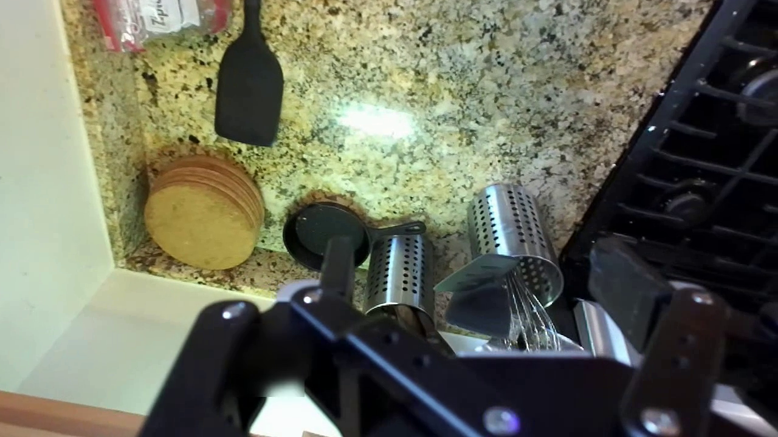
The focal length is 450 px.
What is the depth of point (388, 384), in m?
0.084
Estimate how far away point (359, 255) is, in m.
0.823
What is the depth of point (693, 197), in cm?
70.9
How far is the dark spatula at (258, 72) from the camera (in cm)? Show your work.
Real size ≈ 9.1 cm
Edges: (219, 69), (283, 74)
Size in pixels = sqrt((283 - 219)^2 + (74 - 69)^2) = 64 px
Depth = focal length * real size / size in pixels = 450 * 9.1 / 64 = 64.0 cm
